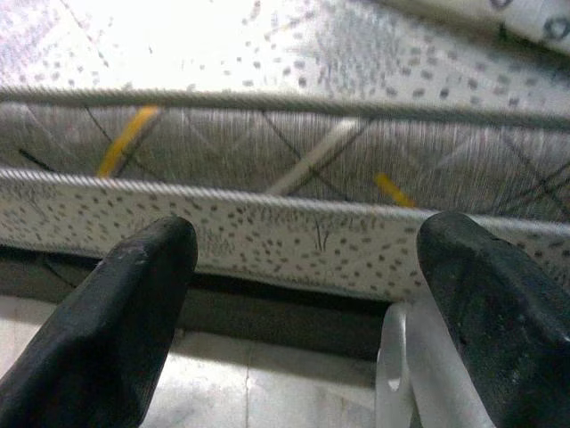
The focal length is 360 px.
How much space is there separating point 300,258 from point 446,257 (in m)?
0.24

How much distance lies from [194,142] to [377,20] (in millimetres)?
171

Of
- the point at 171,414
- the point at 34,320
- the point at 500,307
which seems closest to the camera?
the point at 500,307

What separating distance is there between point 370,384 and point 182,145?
1.418 feet

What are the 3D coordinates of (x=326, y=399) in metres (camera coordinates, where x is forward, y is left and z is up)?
(0.510, -0.054, -0.263)

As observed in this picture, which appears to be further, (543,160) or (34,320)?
(34,320)

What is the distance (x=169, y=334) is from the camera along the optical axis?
0.08m

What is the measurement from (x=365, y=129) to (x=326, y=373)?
41.8 centimetres

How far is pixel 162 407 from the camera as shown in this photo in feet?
1.73

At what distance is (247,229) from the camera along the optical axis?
30.4 cm

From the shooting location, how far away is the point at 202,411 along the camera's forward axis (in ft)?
1.70

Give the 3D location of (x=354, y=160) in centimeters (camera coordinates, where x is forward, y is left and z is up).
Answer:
(23.5, -4.2, 3.3)

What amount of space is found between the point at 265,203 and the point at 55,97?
0.588 ft

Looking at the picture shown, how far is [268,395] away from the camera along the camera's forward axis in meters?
0.52

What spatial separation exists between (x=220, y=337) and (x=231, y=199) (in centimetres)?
37.8

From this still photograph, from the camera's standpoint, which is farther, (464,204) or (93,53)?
(93,53)

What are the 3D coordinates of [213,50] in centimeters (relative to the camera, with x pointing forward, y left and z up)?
(27.9, 5.8, 12.5)

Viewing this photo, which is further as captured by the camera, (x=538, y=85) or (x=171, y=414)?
(x=171, y=414)

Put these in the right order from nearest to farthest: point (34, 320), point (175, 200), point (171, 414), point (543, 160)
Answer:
1. point (543, 160)
2. point (175, 200)
3. point (171, 414)
4. point (34, 320)

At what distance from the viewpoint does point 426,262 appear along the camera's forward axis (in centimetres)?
9.8

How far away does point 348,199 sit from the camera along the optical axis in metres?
0.25

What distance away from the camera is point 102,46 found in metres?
0.30

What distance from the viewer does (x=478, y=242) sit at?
0.08 meters
